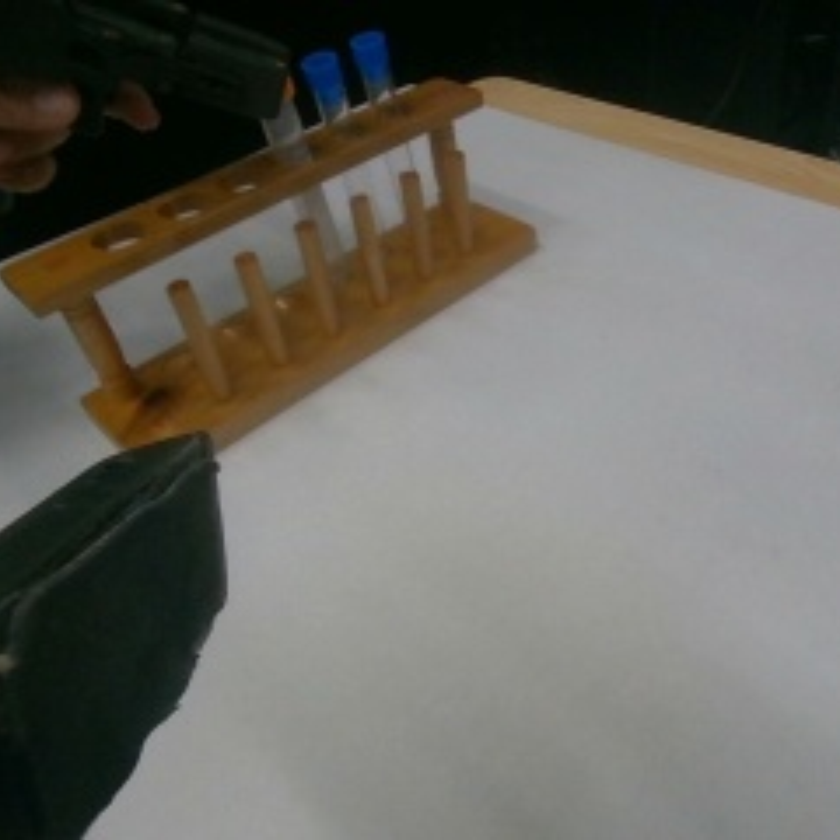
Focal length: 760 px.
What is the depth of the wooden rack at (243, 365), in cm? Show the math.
Physical size: about 19.8 cm
Edge pixels: (91, 365), (465, 198)
Apparent size = sqrt((465 - 91)^2 + (365 - 198)^2) = 410 px
Depth = focal length * physical size / apparent size = 760 * 19.8 / 410 = 36.7 cm
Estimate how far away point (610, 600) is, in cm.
26.5
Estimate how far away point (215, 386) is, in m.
0.333
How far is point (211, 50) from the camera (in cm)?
29.8
